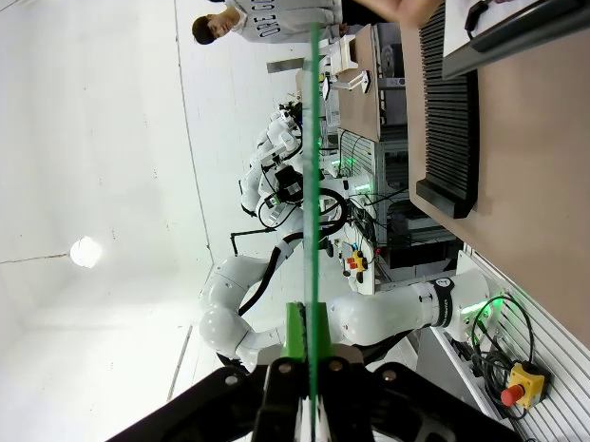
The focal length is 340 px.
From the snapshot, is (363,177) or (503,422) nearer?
(503,422)

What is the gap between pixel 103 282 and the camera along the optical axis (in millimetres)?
4995

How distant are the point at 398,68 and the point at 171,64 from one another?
3658mm

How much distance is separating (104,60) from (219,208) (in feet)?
9.242

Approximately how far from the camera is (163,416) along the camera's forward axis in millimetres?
79

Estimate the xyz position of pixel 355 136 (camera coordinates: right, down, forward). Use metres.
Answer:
(0.388, -0.542, 2.120)

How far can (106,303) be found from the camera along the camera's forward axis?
4.457m

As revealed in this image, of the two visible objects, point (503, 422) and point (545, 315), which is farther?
point (503, 422)

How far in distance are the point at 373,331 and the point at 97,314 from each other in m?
4.751

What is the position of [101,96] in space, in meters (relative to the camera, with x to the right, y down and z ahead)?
(-2.751, -1.777, 4.097)

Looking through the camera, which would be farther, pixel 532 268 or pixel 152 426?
pixel 532 268

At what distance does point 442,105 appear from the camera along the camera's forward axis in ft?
1.951

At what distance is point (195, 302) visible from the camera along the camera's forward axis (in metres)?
4.536

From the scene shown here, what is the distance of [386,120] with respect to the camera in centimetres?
165.4

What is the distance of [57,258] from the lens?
483.6 cm

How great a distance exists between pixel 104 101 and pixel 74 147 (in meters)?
0.856

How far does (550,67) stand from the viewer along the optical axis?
0.311m

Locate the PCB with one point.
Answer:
(313,181)
